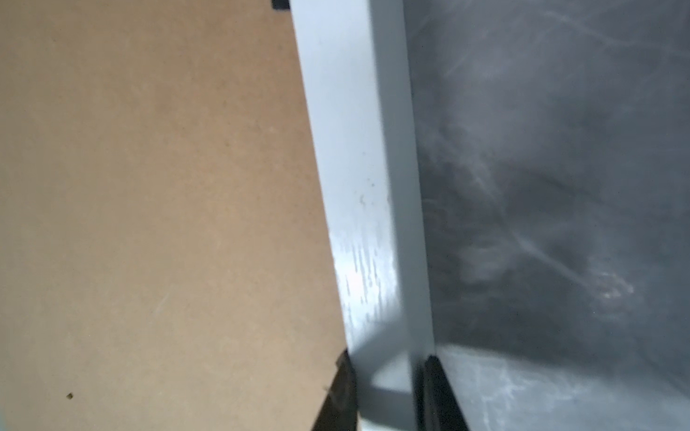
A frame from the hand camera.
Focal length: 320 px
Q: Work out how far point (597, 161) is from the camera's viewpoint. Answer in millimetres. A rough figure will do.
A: 68 mm
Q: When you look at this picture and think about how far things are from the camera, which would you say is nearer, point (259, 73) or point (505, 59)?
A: Point (505, 59)
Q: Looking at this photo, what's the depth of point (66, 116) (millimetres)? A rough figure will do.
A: 160 mm
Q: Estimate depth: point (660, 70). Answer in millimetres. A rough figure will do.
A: 58 mm
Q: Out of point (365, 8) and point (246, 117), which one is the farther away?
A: Point (246, 117)
